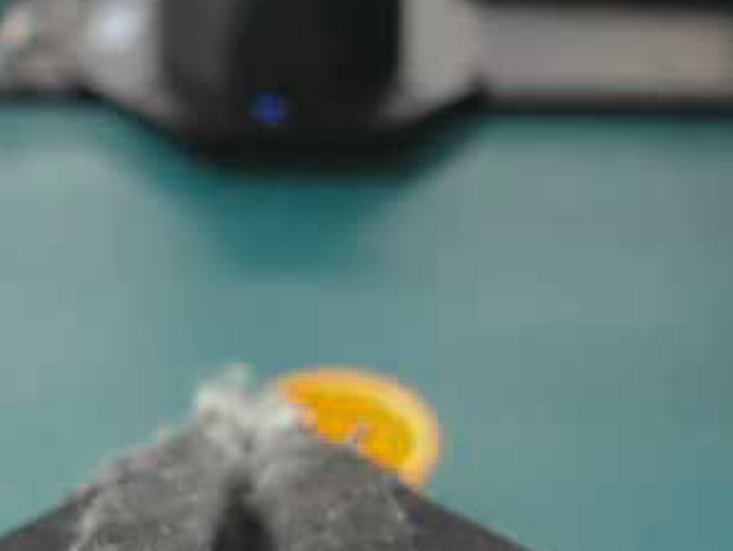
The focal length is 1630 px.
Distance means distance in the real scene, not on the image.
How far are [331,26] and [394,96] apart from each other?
3.9 cm

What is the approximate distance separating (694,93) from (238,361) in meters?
0.24

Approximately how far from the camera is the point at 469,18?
667 millimetres

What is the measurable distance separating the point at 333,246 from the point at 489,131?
109mm

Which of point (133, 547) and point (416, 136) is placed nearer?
point (133, 547)

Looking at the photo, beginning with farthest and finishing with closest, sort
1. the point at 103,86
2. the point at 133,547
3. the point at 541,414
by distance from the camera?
1. the point at 103,86
2. the point at 541,414
3. the point at 133,547

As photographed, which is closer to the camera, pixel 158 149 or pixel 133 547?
pixel 133 547

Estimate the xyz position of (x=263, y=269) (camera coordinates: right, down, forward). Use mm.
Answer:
(-34, -2, 541)

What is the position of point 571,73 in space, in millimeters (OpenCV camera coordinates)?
(80, -78, 647)

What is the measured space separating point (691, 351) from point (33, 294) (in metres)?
0.21

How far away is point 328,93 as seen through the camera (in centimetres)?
60.0

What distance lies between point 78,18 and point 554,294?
239 mm

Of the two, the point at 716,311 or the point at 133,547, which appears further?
the point at 716,311

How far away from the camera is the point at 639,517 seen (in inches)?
17.47

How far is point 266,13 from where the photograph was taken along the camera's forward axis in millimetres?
579

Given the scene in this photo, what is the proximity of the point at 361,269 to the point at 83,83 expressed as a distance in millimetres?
145

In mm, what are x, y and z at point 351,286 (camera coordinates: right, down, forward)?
(-5, 4, 536)

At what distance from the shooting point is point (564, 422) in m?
0.48

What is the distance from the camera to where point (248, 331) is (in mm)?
508

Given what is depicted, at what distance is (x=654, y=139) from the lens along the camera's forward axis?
644 millimetres

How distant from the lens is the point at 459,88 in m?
0.62

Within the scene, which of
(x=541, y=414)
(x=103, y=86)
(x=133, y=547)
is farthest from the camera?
(x=103, y=86)

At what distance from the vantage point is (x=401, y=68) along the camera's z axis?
626mm
